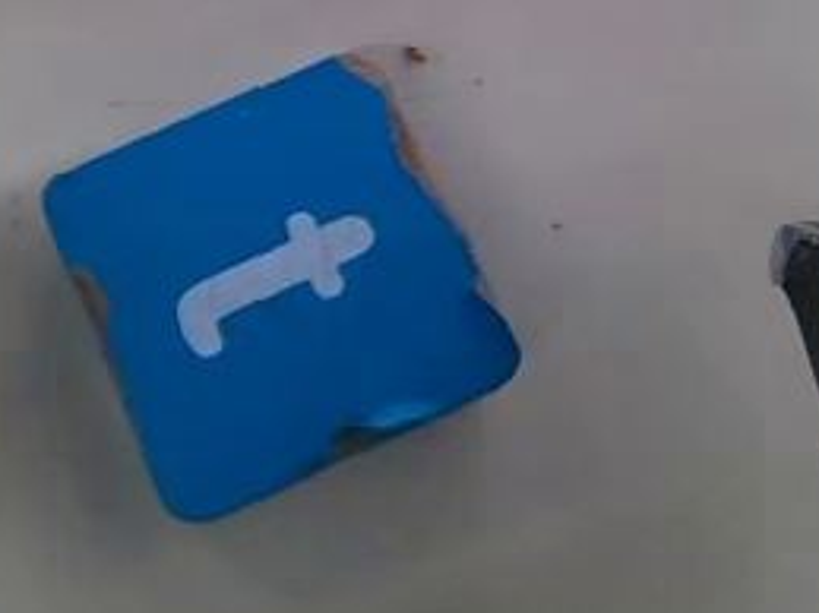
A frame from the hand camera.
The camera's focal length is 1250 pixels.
As far as I can tell, the blue block is 11 centimeters from the camera.
The blue block is roughly 3 centimeters across.
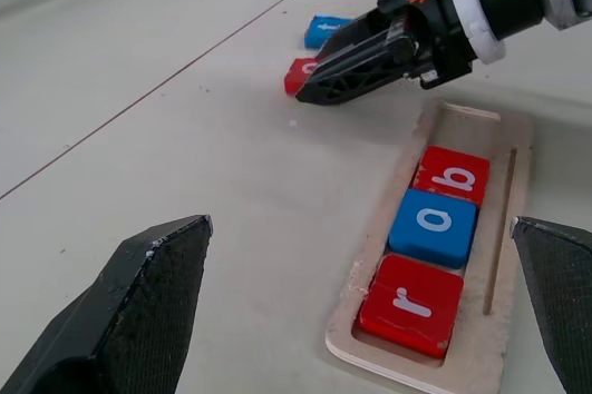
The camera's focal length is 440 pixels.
As far as I can tell, the red block near (409, 308) is 16 centimeters from the camera.
The red block near (409, 308) is roughly 3 centimeters across.
